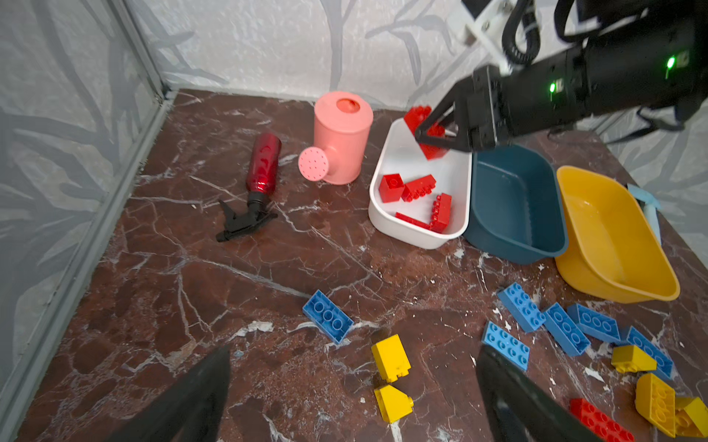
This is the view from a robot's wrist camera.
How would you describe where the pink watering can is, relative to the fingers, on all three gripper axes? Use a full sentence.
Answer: For the tool tip to get to the pink watering can, move it 1.7 cm to the left, 4.5 cm up and 34.0 cm forward.
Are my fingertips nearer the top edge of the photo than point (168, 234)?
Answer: No.
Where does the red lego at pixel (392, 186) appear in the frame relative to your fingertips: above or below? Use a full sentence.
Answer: The red lego at pixel (392, 186) appears above the fingertips in the frame.
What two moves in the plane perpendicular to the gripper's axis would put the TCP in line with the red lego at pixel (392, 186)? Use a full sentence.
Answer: To line the gripper up with the red lego at pixel (392, 186) in its own frame, it should move 7.4 cm to the right and 5.8 cm down.
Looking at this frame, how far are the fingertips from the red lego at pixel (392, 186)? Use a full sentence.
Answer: From the end effector fingertips to the red lego at pixel (392, 186) it is 36.3 cm.
